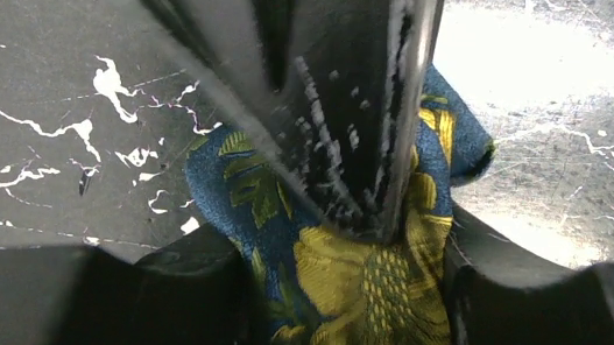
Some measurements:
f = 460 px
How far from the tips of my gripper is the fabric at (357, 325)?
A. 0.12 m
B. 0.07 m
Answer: B
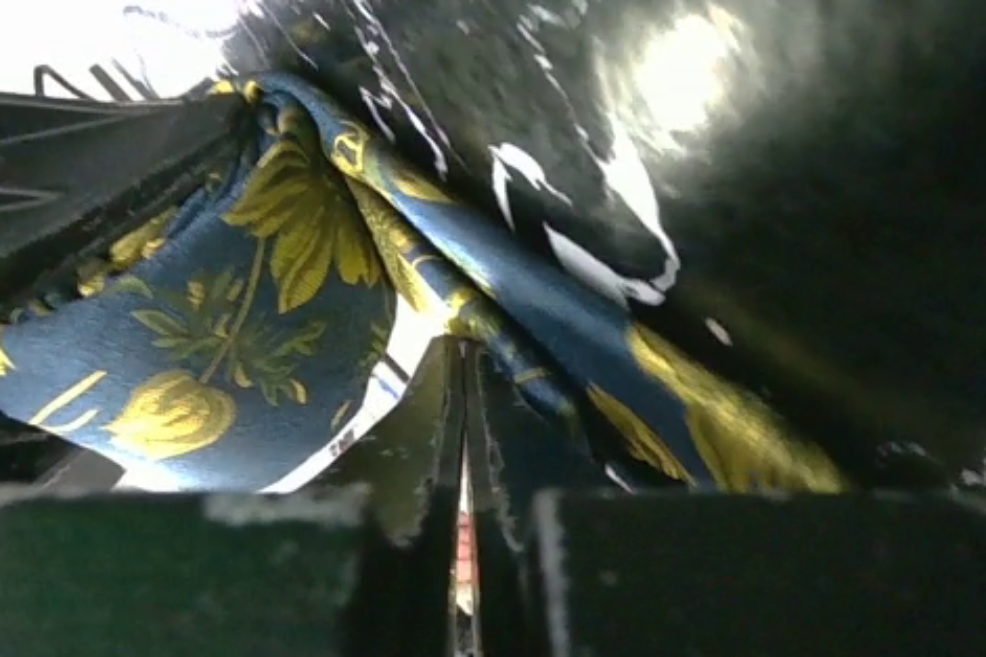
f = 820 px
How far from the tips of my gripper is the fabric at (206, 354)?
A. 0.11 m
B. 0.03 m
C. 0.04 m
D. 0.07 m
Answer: C
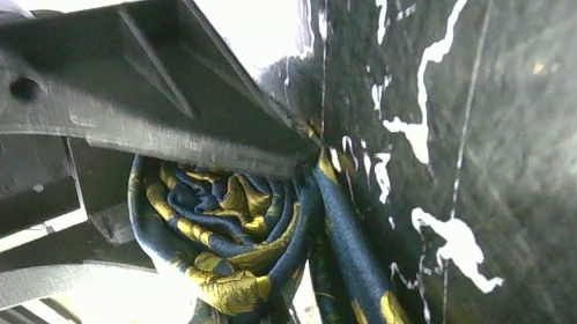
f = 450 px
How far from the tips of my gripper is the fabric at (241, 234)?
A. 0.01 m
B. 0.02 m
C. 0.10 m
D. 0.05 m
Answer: B
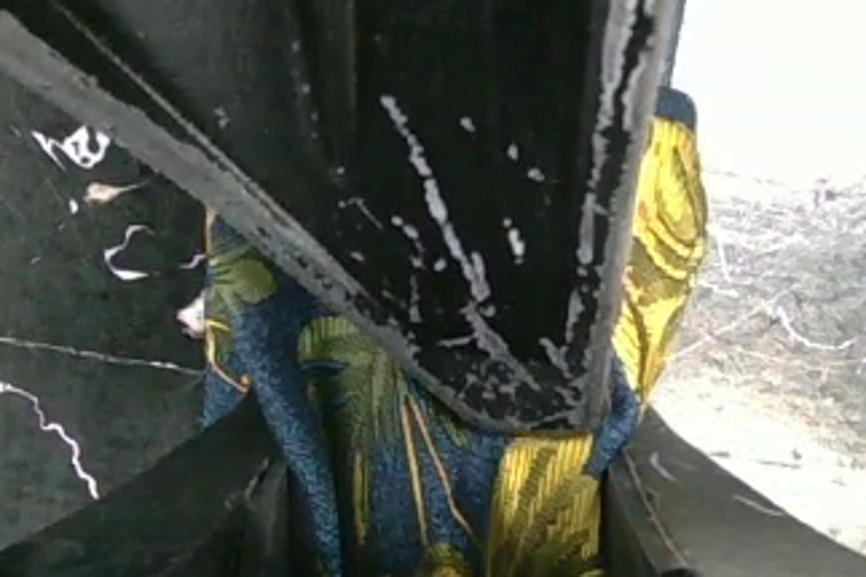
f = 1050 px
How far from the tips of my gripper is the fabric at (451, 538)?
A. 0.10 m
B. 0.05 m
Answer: B
